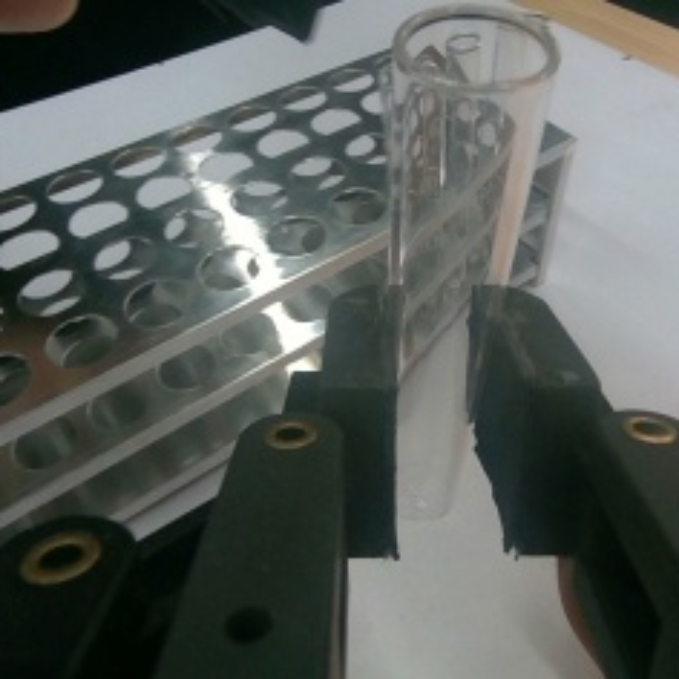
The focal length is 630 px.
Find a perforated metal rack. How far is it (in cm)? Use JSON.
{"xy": [47, 363], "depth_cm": 16.6}
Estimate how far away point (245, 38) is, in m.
0.441
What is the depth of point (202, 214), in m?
0.203
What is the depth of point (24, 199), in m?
0.209
